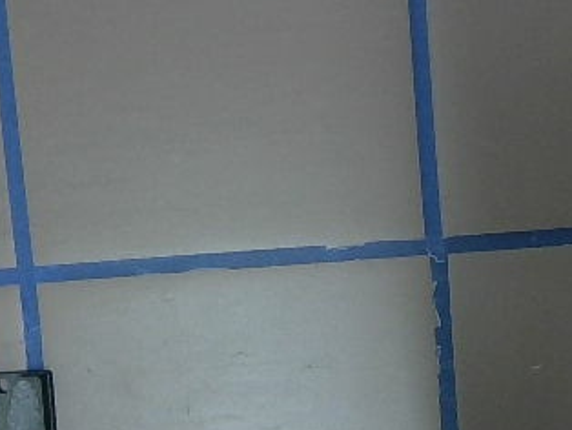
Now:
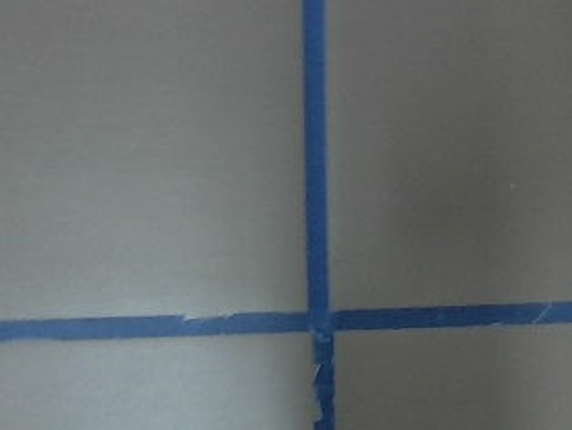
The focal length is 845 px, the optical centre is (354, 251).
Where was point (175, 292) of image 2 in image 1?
[320, 226]
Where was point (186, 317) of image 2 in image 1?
[328, 247]
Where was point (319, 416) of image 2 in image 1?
[439, 323]
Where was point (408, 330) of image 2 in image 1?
[508, 250]
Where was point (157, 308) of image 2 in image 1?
[306, 240]
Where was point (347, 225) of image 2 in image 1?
[454, 166]
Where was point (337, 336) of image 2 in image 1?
[450, 257]
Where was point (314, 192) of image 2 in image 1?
[427, 141]
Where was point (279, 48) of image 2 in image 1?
[395, 28]
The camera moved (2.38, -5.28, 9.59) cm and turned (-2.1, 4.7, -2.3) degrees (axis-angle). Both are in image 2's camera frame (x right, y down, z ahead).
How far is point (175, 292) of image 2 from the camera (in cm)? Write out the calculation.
Match in image 1: (320, 226)
Lens distortion: small
Corrected for the turn = (320, 226) rotated by (2.1, -4.7, 2.3) degrees = (252, 192)
Parallax in y = 192 - 292 = -100 px
Pixels from centre = 192 - 251 = -59 px
Depth = (focal length × move down - pixels from centre × move ahead) / parallax = (845 × (-5.28) - (-59) × 9.59) / (-100) = (-4461.6 - (-565.81)) / (-100) = -3895.79 / (-100) = 39.0 cm
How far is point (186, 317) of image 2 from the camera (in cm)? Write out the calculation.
Match in image 1: (328, 247)
Lens distortion: small
Corrected for the turn = (328, 247) rotated by (2.1, -4.7, 2.3) degrees = (259, 213)
Parallax in y = 213 - 317 = -104 px
Pixels from centre = 213 - 251 = -38 px
Depth = (focal length × move down - pixels from centre × move ahead) / parallax = (845 × (-5.28) - (-38) × 9.59) / (-104) = (-4461.6 - (-364.42)) / (-104) = -4097.18 / (-104) = 39.4 cm
